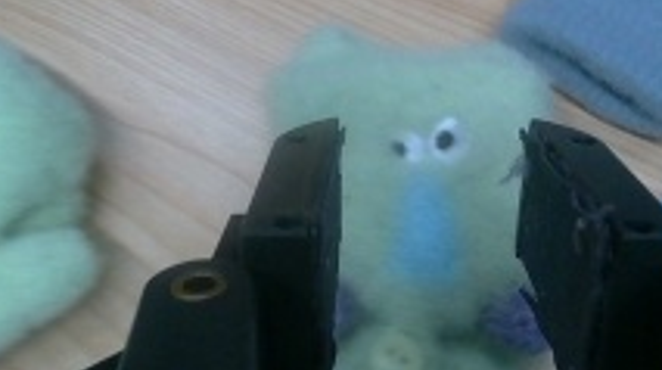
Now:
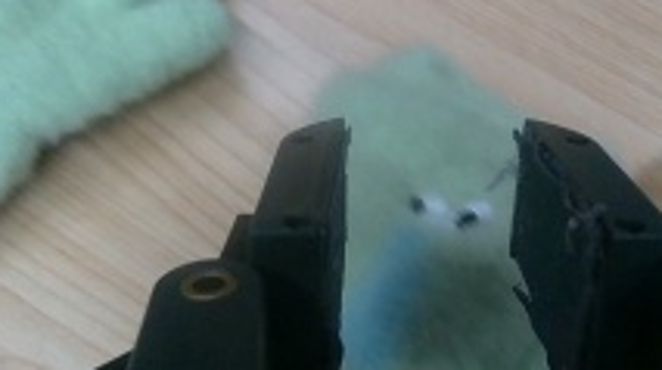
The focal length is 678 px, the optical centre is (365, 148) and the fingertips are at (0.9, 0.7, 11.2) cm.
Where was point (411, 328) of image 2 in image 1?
out of view
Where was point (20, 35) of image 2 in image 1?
out of view
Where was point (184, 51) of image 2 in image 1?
[42, 301]
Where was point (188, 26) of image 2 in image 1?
[45, 274]
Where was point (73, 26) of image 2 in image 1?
out of view
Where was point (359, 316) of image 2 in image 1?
out of view
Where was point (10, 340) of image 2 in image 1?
out of view
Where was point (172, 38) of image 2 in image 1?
[28, 289]
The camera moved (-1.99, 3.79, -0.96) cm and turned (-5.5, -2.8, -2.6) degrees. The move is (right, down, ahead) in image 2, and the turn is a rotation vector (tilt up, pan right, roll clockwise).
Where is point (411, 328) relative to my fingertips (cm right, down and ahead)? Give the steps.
In image 1: out of view, so can't triangulate
Estimated depth ~ 10.1 cm
Right of the camera = (x - centre x) * depth / focal length = (411 - 365) * 10.1 / 678 = 0.7 cm
Down from the camera = (y - centre y) * depth / focal length = (328 - 148) * 10.1 / 678 = 2.7 cm
From the fingertips = (right, down, depth) - fingertips = (0.7, 2.7, 10.1) - (0.9, 0.7, 11.2) = (-0.2, 2.0, -1.1) cm
Would the fingertips close on that exact spot? maybe
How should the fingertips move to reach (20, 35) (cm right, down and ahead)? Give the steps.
In image 1: out of view, so can't triangulate
Estimated depth ~ 15.1 cm
Right of the camera = (x - centre x) * depth / focal length = (20 - 365) * 15.1 / 678 = -7.7 cm
Down from the camera = (y - centre y) * depth / focal length = (35 - 148) * 15.1 / 678 = -2.5 cm
From the fingertips = (right, down, depth) - fingertips = (-7.7, -2.5, 15.1) - (0.9, 0.7, 11.2) = (-8.6, -3.2, 3.9) cm
Would the fingertips close on that exact spot? no
